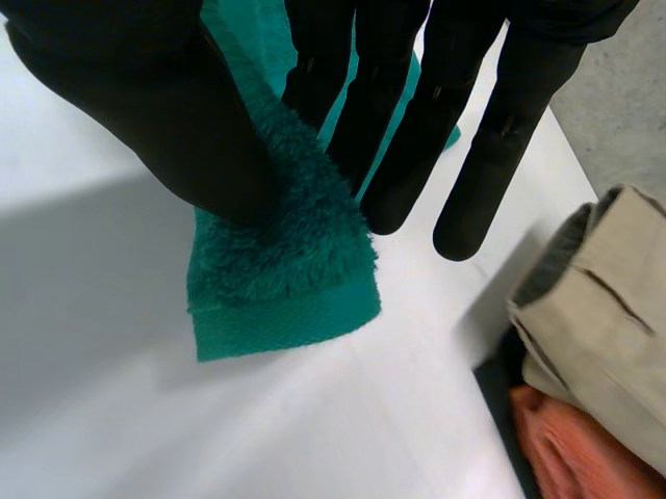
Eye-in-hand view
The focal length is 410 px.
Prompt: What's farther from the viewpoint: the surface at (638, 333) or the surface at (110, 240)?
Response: The surface at (638, 333)

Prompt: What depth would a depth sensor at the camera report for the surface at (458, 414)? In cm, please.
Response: Around 27.0 cm

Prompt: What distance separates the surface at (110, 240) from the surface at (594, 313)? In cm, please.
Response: Around 25.4 cm

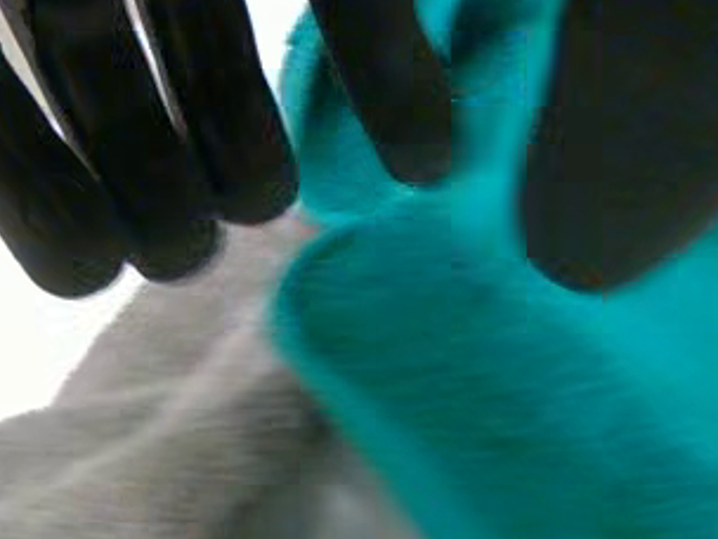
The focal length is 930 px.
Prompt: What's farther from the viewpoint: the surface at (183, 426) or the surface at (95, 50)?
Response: The surface at (183, 426)

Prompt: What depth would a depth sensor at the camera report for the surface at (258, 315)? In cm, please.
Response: Around 27.1 cm

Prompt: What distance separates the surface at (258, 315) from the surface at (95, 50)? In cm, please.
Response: Around 15.2 cm

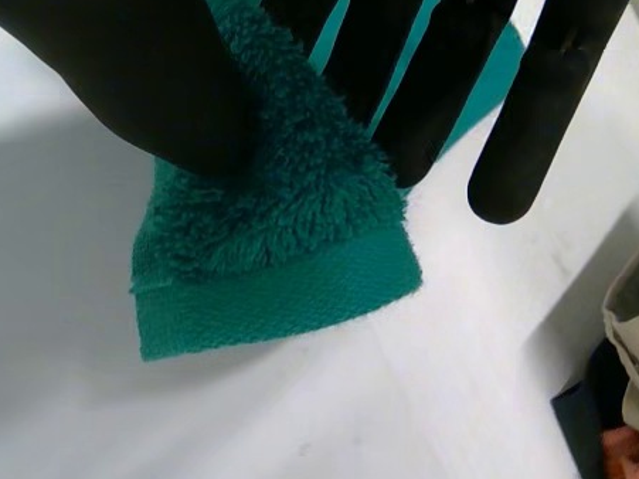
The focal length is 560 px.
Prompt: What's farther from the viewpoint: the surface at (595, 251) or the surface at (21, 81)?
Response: The surface at (595, 251)

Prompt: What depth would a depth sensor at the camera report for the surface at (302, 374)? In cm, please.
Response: Around 21.3 cm

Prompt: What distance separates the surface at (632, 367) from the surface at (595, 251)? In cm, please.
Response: Around 13.9 cm

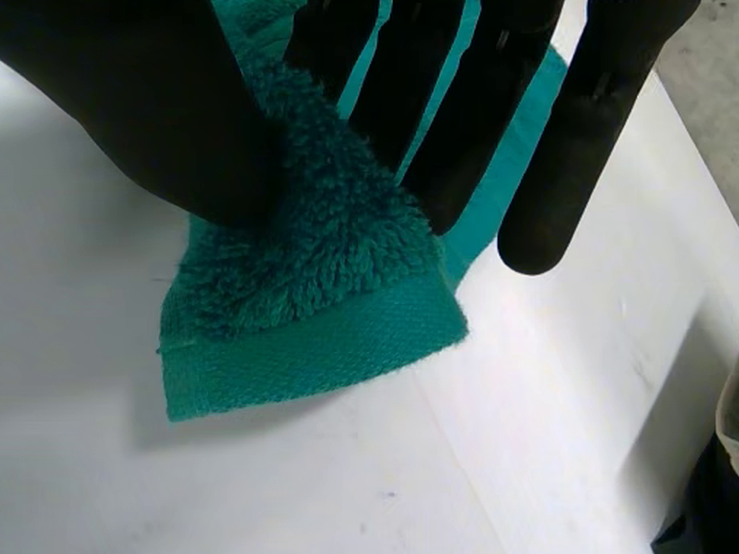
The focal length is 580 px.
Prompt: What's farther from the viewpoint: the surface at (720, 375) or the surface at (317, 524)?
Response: The surface at (720, 375)

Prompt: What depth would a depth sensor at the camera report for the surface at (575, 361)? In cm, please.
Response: Around 26.7 cm

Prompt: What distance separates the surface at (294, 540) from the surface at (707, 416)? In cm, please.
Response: Around 29.6 cm

